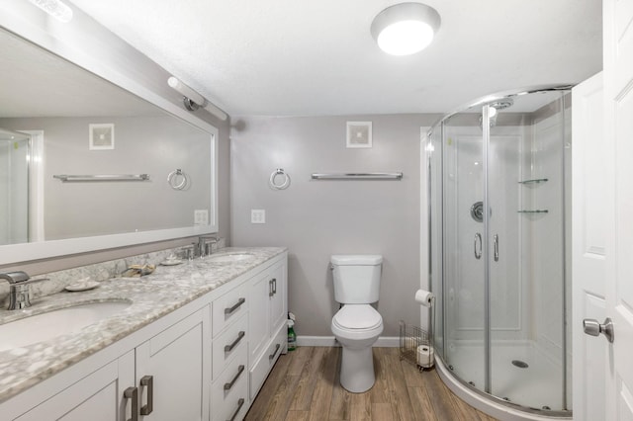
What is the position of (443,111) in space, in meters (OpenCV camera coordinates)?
(1.11, -0.87, 2.45)

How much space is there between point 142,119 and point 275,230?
1353 mm

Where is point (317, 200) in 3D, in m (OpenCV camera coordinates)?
(0.01, -0.09, 2.54)

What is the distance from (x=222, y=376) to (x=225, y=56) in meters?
1.69

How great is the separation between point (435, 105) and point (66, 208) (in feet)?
8.17

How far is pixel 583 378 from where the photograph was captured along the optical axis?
1.21 meters

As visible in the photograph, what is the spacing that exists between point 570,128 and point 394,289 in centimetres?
165

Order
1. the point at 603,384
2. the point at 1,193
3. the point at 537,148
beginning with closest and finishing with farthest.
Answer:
the point at 1,193 < the point at 603,384 < the point at 537,148

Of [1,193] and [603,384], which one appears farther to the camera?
[603,384]

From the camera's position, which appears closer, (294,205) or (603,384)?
(603,384)

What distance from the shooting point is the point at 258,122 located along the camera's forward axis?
258 centimetres

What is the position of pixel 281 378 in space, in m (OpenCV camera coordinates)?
(-0.25, 1.20, 2.00)

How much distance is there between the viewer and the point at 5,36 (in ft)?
3.16

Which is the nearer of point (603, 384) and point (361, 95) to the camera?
point (603, 384)

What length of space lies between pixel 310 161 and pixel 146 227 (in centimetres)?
141

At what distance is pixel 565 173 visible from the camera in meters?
1.76

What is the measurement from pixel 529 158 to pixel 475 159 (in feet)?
1.31

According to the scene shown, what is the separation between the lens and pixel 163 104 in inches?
66.7

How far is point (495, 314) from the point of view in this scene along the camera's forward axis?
80.4 inches

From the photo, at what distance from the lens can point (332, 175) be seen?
8.18ft

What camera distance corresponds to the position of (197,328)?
1.11 m

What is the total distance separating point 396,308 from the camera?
249cm

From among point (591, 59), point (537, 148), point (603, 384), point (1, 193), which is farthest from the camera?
point (537, 148)
